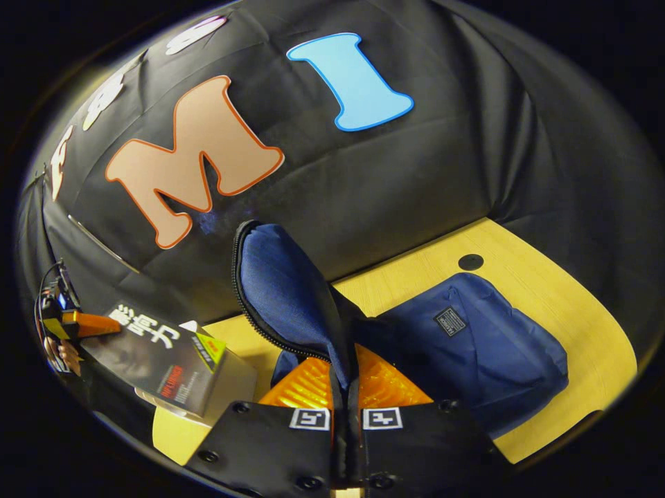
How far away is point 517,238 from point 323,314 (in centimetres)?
45.8

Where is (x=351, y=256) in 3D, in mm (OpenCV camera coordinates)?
(41, 19, 473)

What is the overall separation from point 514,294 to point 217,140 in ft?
1.886

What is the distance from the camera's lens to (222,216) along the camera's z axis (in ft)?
1.259

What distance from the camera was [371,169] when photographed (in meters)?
0.371

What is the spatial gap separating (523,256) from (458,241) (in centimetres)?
15.7

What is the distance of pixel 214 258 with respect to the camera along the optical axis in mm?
435

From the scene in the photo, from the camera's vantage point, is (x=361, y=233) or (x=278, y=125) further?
(x=361, y=233)

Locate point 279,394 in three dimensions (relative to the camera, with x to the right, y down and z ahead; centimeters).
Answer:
(-2.6, 7.5, 7.9)

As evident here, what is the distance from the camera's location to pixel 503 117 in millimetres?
293

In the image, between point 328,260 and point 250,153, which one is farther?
point 328,260

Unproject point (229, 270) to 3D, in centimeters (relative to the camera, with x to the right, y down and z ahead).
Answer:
(-23.3, 5.2, 46.1)

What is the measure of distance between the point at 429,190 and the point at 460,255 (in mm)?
163

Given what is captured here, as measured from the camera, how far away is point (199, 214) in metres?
0.371

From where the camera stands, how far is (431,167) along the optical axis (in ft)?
1.229

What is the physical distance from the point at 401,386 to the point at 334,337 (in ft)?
0.146

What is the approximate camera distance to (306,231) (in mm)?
427

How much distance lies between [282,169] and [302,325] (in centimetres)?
33.2

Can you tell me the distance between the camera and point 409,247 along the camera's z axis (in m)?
0.479

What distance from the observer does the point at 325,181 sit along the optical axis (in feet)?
1.237

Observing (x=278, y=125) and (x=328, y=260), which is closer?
(x=278, y=125)
